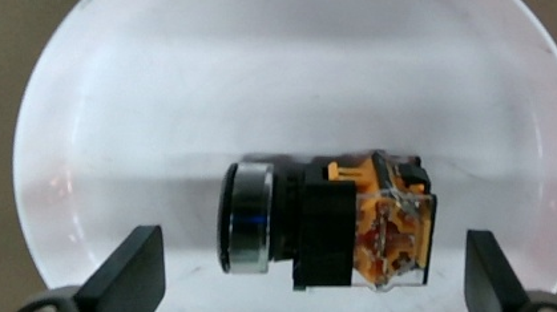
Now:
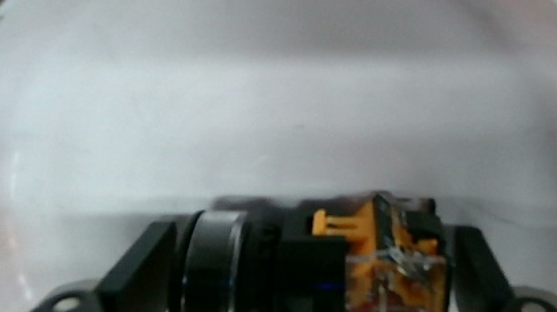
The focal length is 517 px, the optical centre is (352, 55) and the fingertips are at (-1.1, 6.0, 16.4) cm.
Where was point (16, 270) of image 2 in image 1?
[71, 210]
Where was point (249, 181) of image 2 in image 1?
[271, 140]
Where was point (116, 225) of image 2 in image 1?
[156, 175]
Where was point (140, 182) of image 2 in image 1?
[180, 139]
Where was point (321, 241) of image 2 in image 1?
[336, 184]
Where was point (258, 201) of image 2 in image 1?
[279, 156]
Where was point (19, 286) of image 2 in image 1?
[73, 224]
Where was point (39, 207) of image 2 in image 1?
[93, 158]
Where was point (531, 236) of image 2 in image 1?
[490, 188]
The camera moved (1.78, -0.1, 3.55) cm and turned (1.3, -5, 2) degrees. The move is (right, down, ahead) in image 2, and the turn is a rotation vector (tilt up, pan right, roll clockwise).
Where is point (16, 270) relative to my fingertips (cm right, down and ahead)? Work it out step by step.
Same point in image 1: (71, 210)
Lens distortion: small
Without the rotation = (71, 210) rotated by (-1.3, 5, -2) degrees = (131, 225)
Parallax in x = 131 - 16 = 115 px
Pixels from centre = 131 - 352 = -221 px
Depth = (focal length * move right - pixels from centre * move ahead) / parallax = (517 * 1.78 - (-221) * 3.55) / 115 = (920.26 - (-784.55)) / 115 = 1704.81 / 115 = 14.8 cm
Right of the camera: about -9.8 cm
Down from the camera: about 6.3 cm
From the fingertips = (right, down, depth) - fingertips = (-9.8, 6.3, 14.8) - (-1.1, 6.0, 16.4) = (-8.7, 0.3, -1.6) cm
Is that point where the fingertips would close? no
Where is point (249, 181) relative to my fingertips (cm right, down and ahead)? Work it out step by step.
Same point in image 1: (271, 140)
Lens distortion: small
Without the rotation = (271, 140) rotated by (-1.3, 5, -2) degrees = (320, 153)
Parallax in x = 320 - 249 = 71 px
Pixels from centre = 320 - 352 = -32 px
Depth = (focal length * move right - pixels from centre * move ahead) / parallax = (517 * 1.78 - (-32) * 3.55) / 71 = (920.26 - (-113.6)) / 71 = 1033.86 / 71 = 14.6 cm
Right of the camera = (x - centre x) * depth / focal length = (249 - 352) * 14.6 / 517 = -2.9 cm
Down from the camera = (y - centre y) * depth / focal length = (181 - 55) * 14.6 / 517 = 3.6 cm
From the fingertips = (right, down, depth) - fingertips = (-2.9, 3.6, 14.6) - (-1.1, 6.0, 16.4) = (-1.8, -2.4, -1.8) cm
Is that point where the fingertips would close? no
